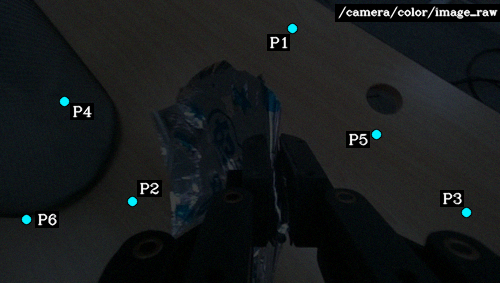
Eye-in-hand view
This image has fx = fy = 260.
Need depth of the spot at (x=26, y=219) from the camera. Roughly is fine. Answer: It's about 0.29 m away.
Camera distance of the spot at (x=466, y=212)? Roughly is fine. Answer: 0.29 m from the camera.
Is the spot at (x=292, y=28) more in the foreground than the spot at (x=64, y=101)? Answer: No.
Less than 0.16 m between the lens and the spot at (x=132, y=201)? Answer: No.
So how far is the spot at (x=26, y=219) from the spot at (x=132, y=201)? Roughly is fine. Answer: 0.12 m or so.
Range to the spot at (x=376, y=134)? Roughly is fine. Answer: I'd say 0.33 m.
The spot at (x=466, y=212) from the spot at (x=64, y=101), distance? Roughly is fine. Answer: I'd say 0.44 m.
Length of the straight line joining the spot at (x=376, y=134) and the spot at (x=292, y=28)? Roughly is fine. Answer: About 0.21 m, straight-line.
